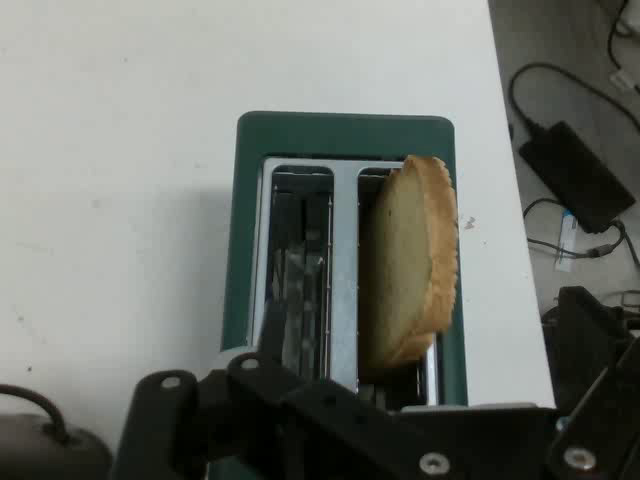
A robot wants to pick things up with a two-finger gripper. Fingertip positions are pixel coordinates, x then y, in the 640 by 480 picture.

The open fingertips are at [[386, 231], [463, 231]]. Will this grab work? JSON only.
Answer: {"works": true}

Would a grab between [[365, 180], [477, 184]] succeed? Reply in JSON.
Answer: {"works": true}

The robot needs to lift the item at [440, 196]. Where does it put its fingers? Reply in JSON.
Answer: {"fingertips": [[382, 246], [468, 249]]}

